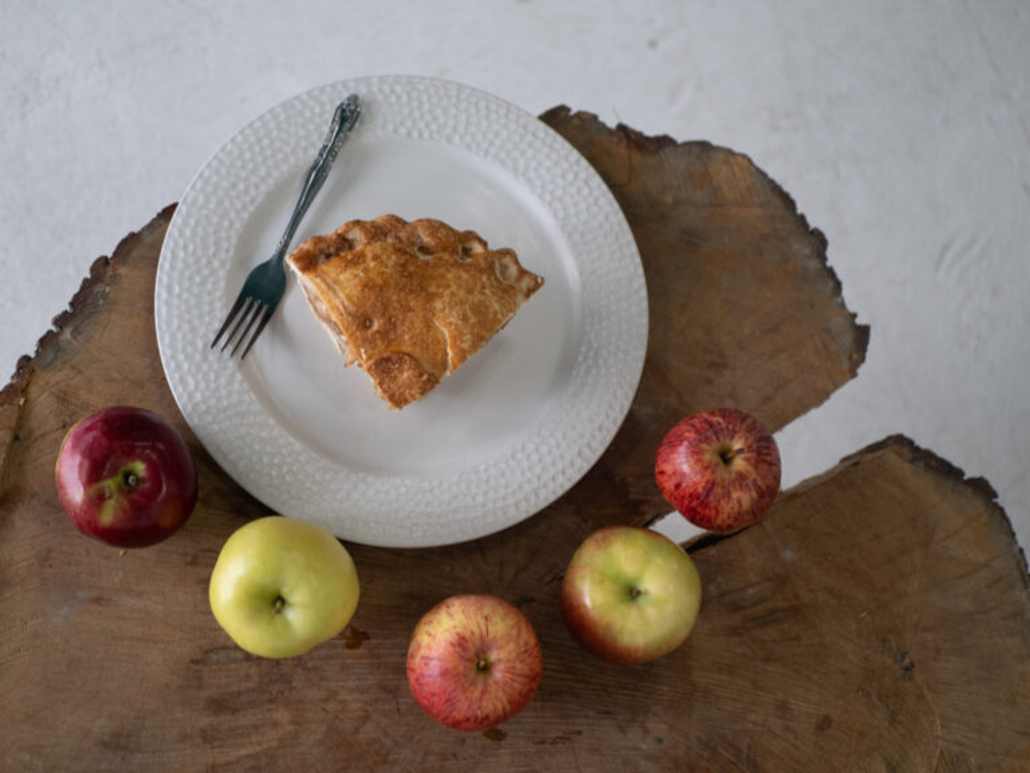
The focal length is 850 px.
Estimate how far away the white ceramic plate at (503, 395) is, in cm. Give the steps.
Endpoints: (153, 312), (650, 312)
Actual size ≈ 29.8 cm
Apparent size = 650 − 153 = 497 px
Distance = focal length × actual size / apparent size = 850 × 29.8 / 497 = 51.0 cm
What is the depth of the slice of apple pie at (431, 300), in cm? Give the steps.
Endpoints: (371, 383), (513, 249)
Actual size ≈ 11.1 cm
Apparent size = √((513 − 371)² + (383 − 249)²) = 195 px
Distance = focal length × actual size / apparent size = 850 × 11.1 / 195 = 48.4 cm
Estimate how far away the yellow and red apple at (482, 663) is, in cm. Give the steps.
Endpoints: (405, 663), (543, 663)
Actual size ≈ 7.0 cm
Apparent size = 543 − 405 = 138 px
Distance = focal length × actual size / apparent size = 850 × 7.0 / 138 = 43.1 cm
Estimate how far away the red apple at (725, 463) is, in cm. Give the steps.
Endpoints: (655, 470), (781, 470)
Actual size ≈ 7.0 cm
Apparent size = 781 − 655 = 126 px
Distance = focal length × actual size / apparent size = 850 × 7.0 / 126 = 47.2 cm
